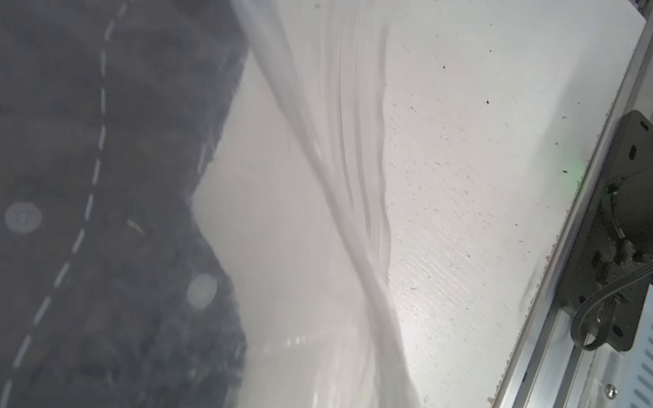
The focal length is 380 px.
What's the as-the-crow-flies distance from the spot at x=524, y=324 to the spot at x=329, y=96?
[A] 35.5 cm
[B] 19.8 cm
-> B
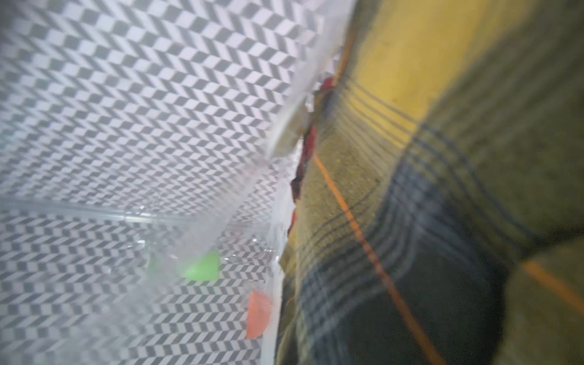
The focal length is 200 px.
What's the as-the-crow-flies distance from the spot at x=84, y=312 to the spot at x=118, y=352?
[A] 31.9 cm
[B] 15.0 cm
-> B
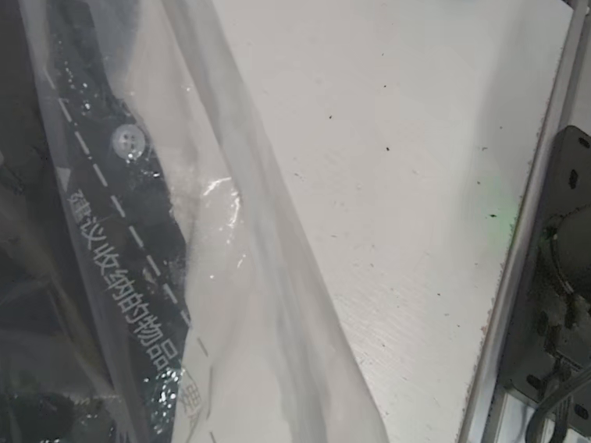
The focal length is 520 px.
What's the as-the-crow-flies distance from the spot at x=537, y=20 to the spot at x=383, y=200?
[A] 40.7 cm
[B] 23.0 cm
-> B
